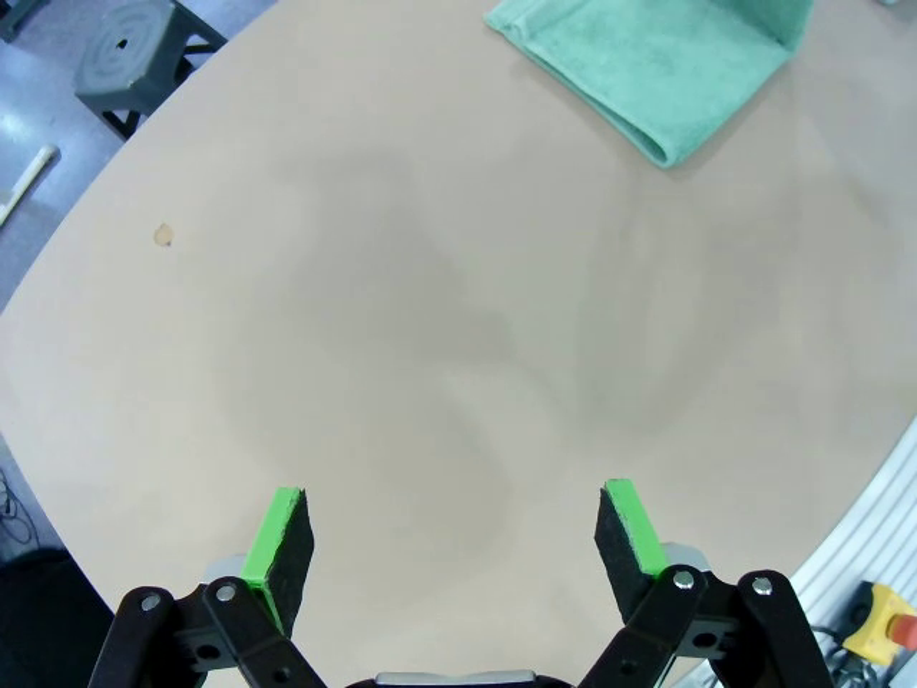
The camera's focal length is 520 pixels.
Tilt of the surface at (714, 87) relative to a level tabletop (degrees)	0
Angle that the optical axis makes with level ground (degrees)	86
